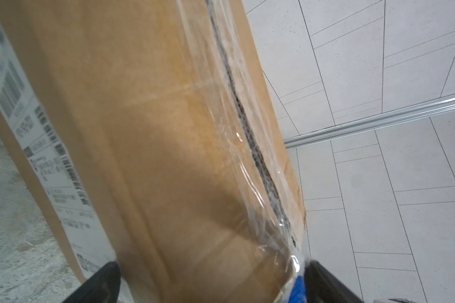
Operator: Is the box @ column 119, row 80 positioned to the left or right of the gripper in this frame?
Robot: Confirmed: left.
Operator: How much more forward travel do the fingers need to be level with the box @ column 119, row 80?
Robot: Approx. 0.6 cm.
